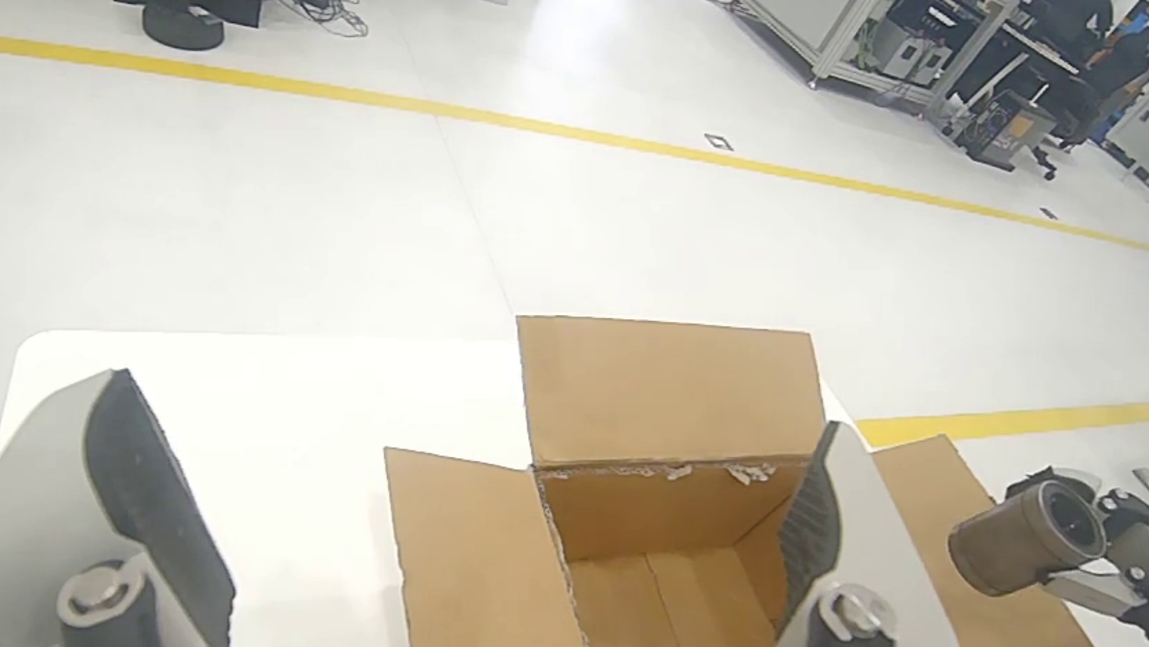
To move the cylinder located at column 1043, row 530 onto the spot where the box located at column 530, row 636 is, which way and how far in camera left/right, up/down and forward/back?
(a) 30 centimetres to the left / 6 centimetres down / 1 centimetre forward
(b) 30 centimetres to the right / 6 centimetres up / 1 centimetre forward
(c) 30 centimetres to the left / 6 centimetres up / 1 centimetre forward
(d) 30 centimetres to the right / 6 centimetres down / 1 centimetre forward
a
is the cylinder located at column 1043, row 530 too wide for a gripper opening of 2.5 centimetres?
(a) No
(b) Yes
b
